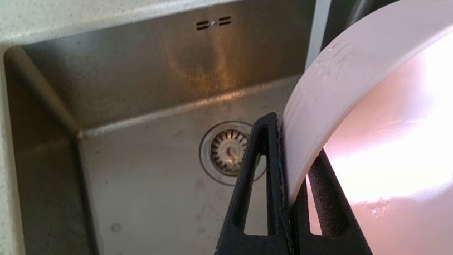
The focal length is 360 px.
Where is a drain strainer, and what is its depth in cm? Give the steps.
Pixel: (224, 142)
Edge pixels: (213, 178), (230, 121)
Span in the image = √((230 − 213)² + (178 − 121)²) = 59 px
Real span ≈ 9.7 cm
Depth = focal length × real span ÷ span in the image = 360 × 9.7 ÷ 59 = 59.2 cm
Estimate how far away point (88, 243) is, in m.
0.47
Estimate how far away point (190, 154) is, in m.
0.58
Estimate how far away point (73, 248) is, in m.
0.42
